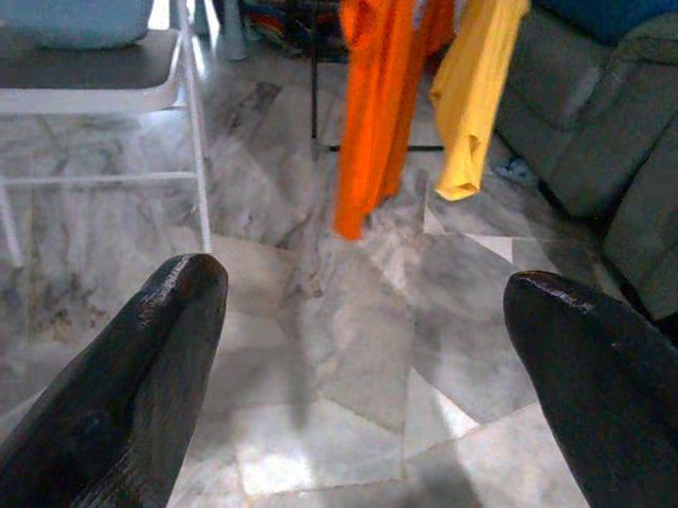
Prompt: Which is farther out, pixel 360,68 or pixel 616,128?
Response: pixel 616,128

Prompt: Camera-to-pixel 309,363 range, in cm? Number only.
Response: 83.4

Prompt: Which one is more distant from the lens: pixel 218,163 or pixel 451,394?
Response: pixel 218,163

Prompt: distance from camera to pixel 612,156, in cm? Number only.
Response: 100.7

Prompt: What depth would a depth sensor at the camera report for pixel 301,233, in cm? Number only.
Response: 106.9

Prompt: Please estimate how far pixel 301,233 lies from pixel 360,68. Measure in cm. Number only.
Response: 46.6

